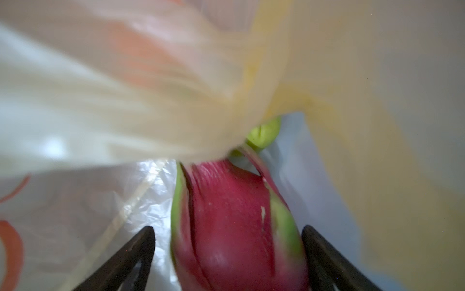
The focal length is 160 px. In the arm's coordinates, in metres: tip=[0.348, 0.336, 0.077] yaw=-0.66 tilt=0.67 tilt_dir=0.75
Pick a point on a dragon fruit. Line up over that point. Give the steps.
Dragon fruit: pixel (227, 214)
Going straight down, the gripper lands at: (228, 235)
Error right in the picture ≈ -0.003 m
Error up in the picture ≈ 0.013 m
Picture right, in the arm's axes = (cos(yaw), sin(yaw)) = (cos(-0.66), sin(-0.66)) = (0.790, -0.613)
Picture up, in the arm's axes = (-sin(yaw), cos(yaw)) = (0.613, 0.790)
Move = error right * picture right + error up * picture up = -0.003 * (0.790, -0.613) + 0.013 * (0.613, 0.790) = (0.006, 0.012) m
New position = tip + move = (0.348, 0.336) + (0.006, 0.012) = (0.354, 0.348) m
Distance to move = sqrt(0.006^2 + 0.012^2) = 0.013 m
Lined up to begin with (within 0.02 m)? 0.013 < 0.02, so yes
